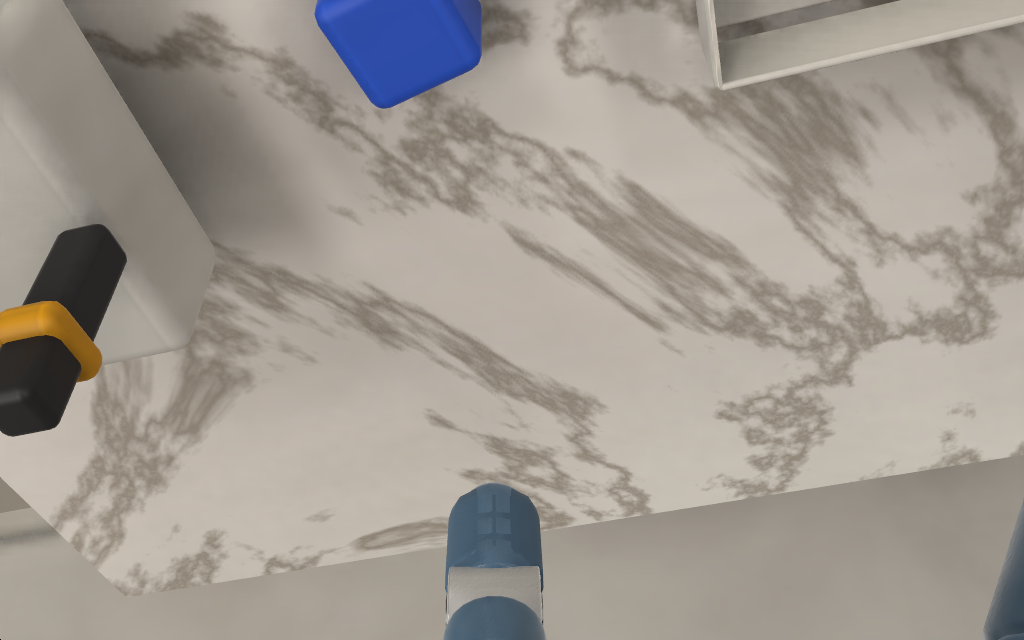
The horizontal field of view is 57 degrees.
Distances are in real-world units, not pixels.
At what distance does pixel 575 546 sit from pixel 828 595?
1.293ft

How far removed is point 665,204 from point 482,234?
8.4cm

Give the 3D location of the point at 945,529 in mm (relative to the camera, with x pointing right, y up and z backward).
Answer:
(643, -311, -1413)

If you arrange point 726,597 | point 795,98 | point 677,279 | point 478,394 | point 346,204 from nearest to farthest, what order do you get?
point 795,98
point 346,204
point 677,279
point 478,394
point 726,597

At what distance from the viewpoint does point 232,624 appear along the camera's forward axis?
5.281ft

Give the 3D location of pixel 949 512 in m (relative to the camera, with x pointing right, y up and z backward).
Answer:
(0.657, -0.289, -1.430)

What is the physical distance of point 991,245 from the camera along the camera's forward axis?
450 millimetres

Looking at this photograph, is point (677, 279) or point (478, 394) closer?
point (677, 279)

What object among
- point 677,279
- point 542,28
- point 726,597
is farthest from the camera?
point 726,597

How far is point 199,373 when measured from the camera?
0.500 meters

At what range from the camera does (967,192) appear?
16.84 inches

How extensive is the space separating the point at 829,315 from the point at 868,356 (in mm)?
41

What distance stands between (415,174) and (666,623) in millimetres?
1160

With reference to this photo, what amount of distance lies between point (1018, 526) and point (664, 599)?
4.779 feet

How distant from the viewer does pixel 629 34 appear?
371 mm

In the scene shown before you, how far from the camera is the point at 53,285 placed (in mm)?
283

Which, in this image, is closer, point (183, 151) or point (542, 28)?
point (542, 28)

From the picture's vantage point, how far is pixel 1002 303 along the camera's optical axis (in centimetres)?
47.6

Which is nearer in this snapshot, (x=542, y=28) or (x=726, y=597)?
(x=542, y=28)

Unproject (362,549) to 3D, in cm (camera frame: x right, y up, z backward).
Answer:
(-9.7, -14.9, -61.9)

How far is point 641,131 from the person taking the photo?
40.2 centimetres

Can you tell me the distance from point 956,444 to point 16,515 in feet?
5.857

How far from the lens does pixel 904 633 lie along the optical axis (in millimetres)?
1322
